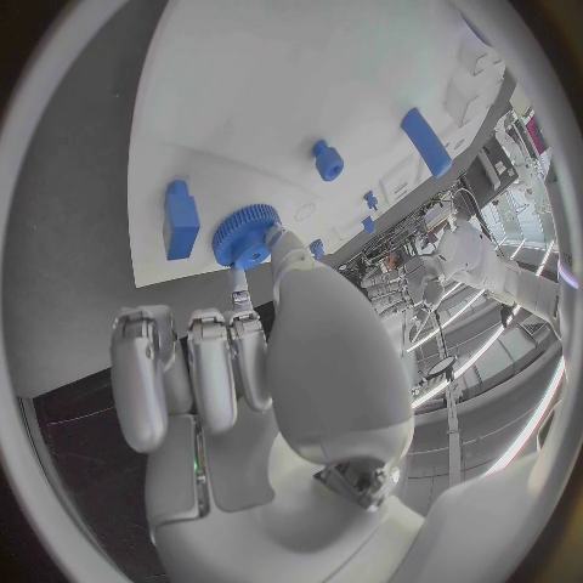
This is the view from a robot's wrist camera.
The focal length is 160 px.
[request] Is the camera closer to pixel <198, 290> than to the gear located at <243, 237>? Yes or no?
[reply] no
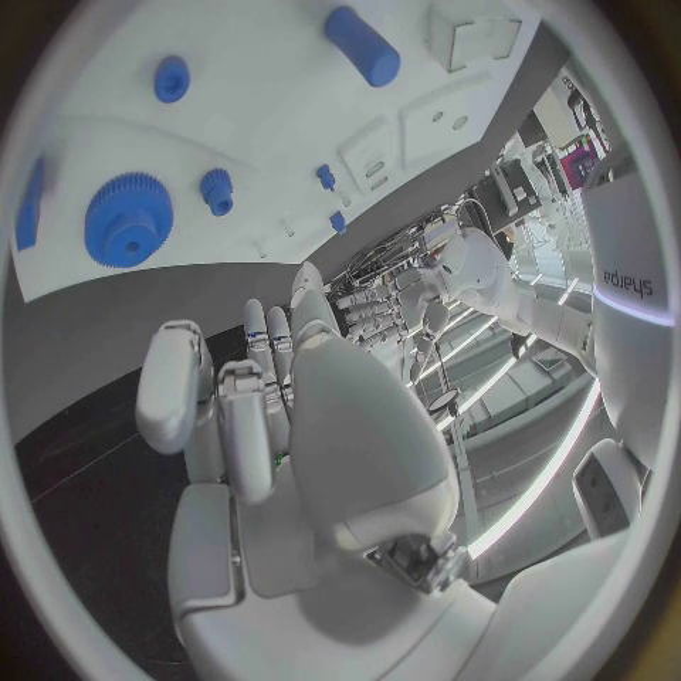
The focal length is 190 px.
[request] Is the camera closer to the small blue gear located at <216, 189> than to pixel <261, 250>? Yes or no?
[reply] yes
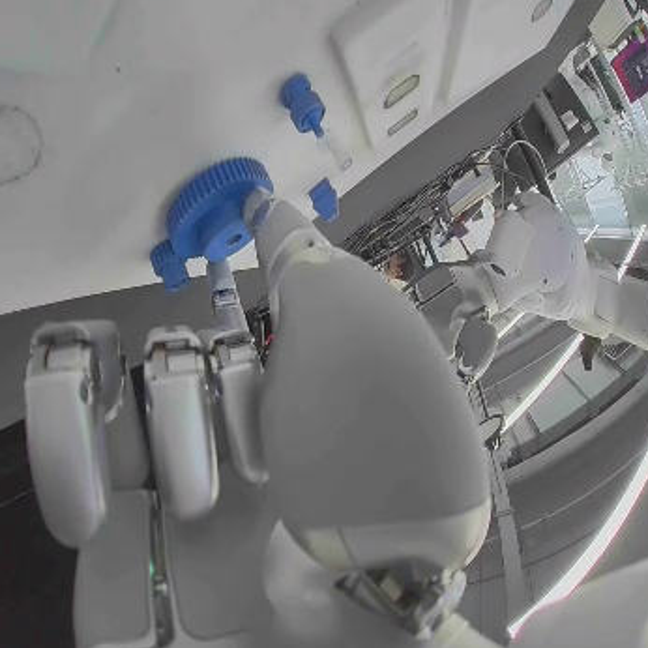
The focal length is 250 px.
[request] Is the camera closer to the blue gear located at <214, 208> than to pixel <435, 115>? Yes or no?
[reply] yes
